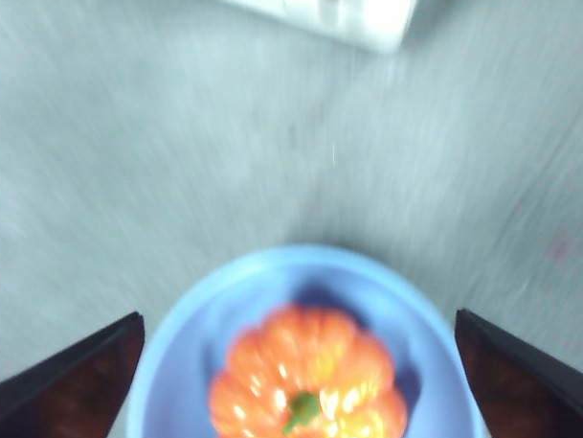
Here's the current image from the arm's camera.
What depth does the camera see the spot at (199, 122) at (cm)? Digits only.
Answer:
25.5
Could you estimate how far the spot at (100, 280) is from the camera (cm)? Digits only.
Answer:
23.9
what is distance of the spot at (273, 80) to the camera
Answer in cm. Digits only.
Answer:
25.7
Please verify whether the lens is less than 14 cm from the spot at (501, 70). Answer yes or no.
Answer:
no
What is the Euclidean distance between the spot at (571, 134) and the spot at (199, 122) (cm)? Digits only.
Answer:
21.0
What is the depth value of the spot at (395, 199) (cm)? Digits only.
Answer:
23.7
